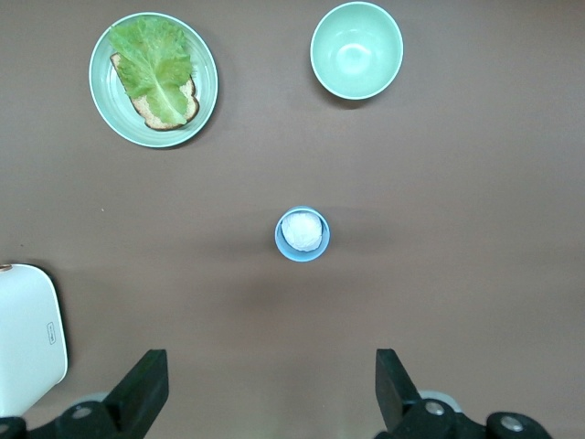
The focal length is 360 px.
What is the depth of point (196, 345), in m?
0.654
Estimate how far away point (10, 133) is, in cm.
58.5
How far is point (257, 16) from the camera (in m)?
0.552
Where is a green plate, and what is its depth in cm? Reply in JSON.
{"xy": [116, 110], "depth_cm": 56.7}
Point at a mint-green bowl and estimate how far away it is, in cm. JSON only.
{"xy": [356, 43], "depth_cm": 54.6}
